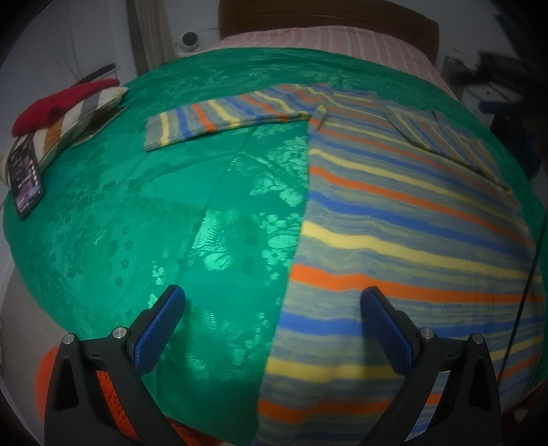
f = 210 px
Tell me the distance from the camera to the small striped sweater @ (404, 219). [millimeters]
140
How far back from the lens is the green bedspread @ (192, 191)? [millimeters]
163
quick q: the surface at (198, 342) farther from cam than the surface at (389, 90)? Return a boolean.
false
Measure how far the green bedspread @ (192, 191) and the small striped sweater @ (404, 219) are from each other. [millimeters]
170
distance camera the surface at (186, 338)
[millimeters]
102
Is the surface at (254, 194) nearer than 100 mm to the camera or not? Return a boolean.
false
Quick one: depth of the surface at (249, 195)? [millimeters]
161
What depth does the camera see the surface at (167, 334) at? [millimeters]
83
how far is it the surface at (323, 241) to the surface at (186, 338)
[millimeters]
101
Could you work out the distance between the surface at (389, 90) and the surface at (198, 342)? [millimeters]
624
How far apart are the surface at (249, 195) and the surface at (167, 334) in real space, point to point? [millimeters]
113
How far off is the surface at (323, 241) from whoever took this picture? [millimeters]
129
